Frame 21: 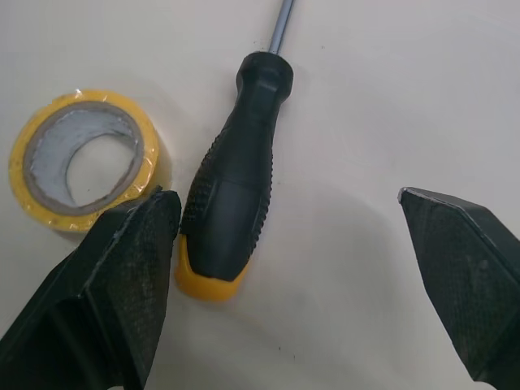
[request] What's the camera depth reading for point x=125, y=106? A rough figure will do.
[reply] Approximately 11 centimetres
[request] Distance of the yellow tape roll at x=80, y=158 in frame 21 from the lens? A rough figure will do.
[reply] Approximately 12 centimetres
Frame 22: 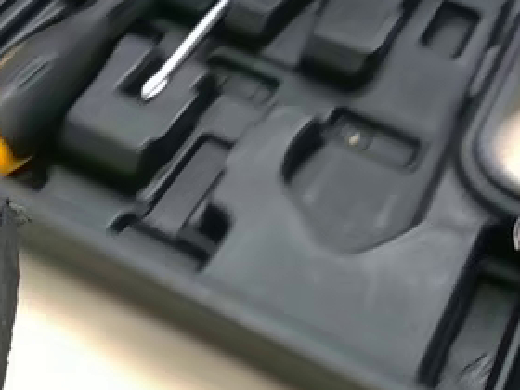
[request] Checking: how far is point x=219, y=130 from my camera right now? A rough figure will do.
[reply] Approximately 22 centimetres
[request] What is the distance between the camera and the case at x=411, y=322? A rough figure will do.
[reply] Approximately 17 centimetres
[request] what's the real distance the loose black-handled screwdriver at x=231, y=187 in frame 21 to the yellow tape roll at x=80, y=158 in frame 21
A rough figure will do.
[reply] Approximately 6 centimetres
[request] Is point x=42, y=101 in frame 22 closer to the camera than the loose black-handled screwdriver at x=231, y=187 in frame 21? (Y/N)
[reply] N
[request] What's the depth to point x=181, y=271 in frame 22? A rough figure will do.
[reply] Approximately 17 centimetres
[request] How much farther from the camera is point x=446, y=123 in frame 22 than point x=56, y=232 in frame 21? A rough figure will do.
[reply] 12 centimetres
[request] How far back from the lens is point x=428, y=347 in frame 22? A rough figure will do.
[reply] Approximately 17 centimetres
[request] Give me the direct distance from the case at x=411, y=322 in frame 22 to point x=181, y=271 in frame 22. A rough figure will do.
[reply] Approximately 6 centimetres
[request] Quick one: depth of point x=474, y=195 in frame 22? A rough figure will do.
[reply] Approximately 20 centimetres
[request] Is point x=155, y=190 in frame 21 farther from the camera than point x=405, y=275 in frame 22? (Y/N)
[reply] N
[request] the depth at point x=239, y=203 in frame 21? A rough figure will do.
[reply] Approximately 10 centimetres
